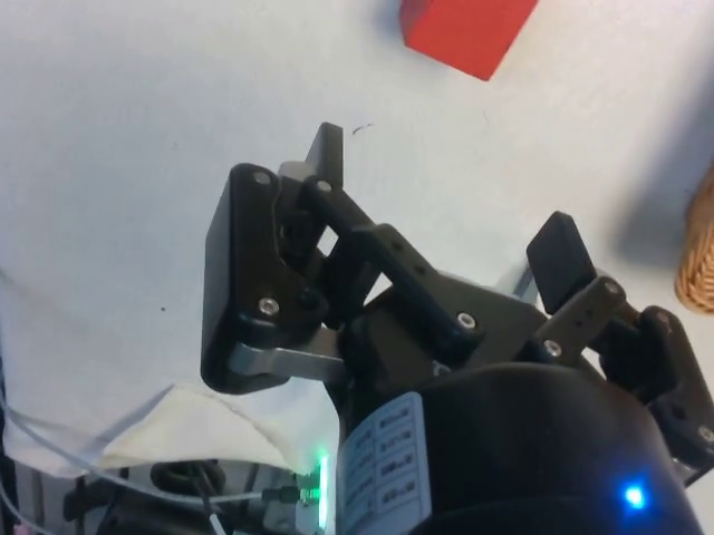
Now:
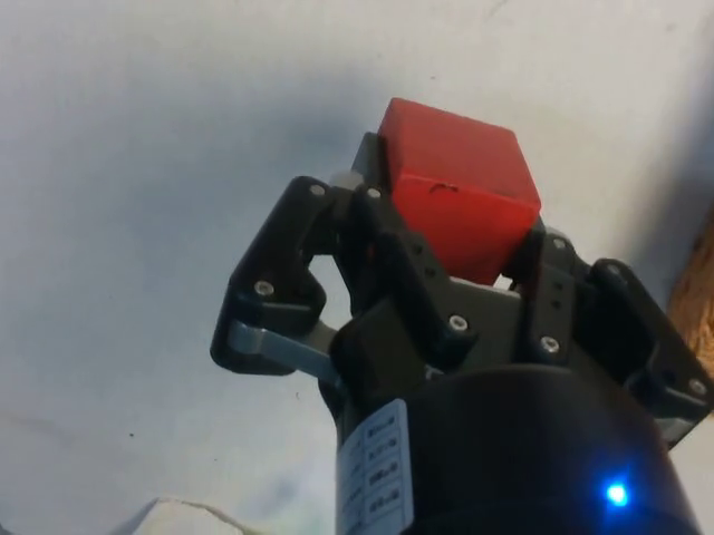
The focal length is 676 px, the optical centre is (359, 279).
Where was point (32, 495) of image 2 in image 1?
[50, 369]
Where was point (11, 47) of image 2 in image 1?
out of view
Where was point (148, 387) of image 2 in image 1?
[191, 256]
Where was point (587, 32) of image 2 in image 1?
out of view
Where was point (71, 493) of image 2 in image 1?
[90, 370]
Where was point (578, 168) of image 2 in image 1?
[631, 62]
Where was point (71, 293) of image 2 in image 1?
[139, 142]
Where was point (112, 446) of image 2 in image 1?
[142, 319]
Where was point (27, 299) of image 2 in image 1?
[95, 144]
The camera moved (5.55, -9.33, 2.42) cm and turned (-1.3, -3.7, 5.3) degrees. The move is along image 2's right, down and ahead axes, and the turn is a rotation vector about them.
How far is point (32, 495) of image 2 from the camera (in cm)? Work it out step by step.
Match in image 1: (50, 369)
Lens distortion: small
Without the rotation = (50, 369) rotated by (1.3, 3.7, -5.3) degrees = (111, 377)
Shift in y = 377 − 495 = -118 px
Pixels from centre = 377 − 279 = 98 px
Depth = (focal length × move down − pixels from centre × move ahead) / shift = (676 × (-9.33) − 98 × 2.42) / (-118) = (-6307.08 − 237.16) / (-118) = -6544.24 / (-118) = 55.5 cm
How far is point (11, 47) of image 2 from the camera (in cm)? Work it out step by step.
Match in image 1: out of view, so can't triangulate
Depth by eye ≈ 31.5 cm
